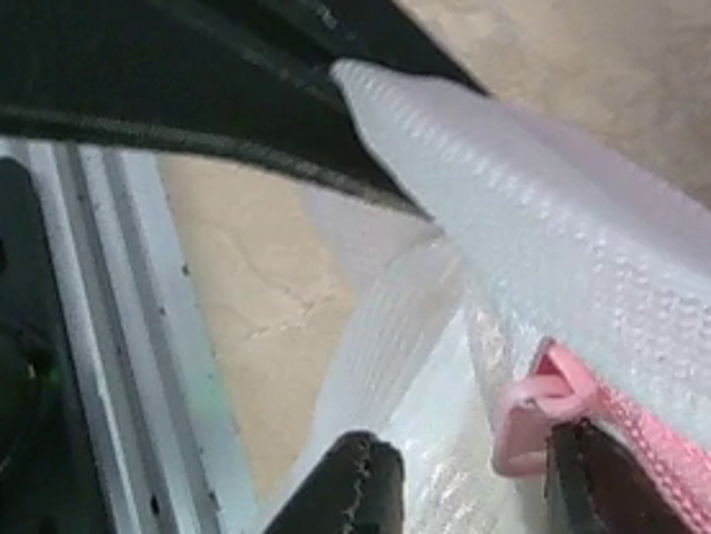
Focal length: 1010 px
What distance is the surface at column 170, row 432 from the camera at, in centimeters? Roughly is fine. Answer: 36 centimeters
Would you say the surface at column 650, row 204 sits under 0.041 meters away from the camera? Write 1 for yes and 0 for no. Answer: 0
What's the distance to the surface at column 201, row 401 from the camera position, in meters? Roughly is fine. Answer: 0.35 meters
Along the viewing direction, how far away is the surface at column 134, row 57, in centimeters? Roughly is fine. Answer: 10 centimeters
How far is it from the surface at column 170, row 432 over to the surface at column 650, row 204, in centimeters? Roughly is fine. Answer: 29 centimeters
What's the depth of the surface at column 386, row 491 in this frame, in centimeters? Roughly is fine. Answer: 9 centimeters
